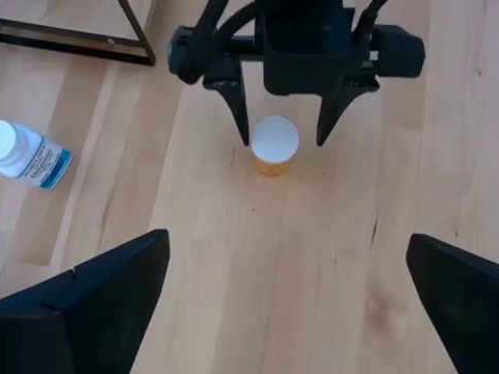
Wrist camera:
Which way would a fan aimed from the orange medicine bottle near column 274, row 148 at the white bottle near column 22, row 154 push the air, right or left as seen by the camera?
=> left
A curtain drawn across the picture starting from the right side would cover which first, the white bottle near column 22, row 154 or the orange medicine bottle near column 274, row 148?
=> the orange medicine bottle
